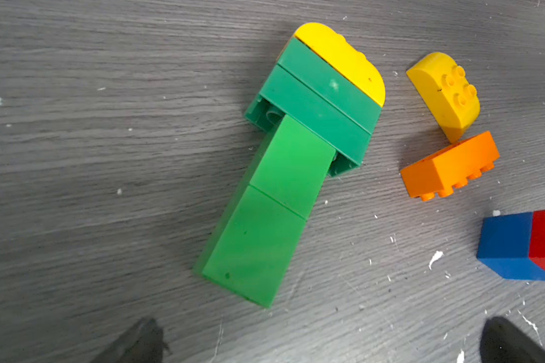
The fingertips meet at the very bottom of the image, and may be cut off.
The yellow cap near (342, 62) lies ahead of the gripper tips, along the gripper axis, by 12.2 cm.
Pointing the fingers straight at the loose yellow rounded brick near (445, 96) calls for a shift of 9.2 cm to the right and 1.3 cm up.
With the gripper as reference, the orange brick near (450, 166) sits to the right.
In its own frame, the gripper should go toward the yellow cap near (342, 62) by 1.5 cm to the right and 4.5 cm up.
